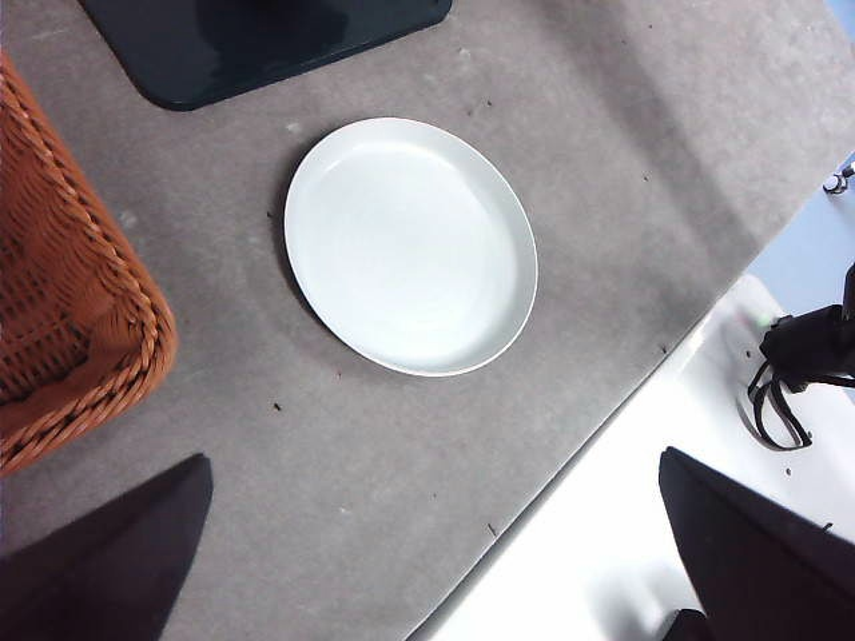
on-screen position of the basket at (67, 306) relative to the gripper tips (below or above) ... above
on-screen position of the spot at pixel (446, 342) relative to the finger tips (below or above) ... above
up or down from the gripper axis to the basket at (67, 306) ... down
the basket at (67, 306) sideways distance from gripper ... 189 mm left
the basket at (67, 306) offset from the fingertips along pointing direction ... 188 mm
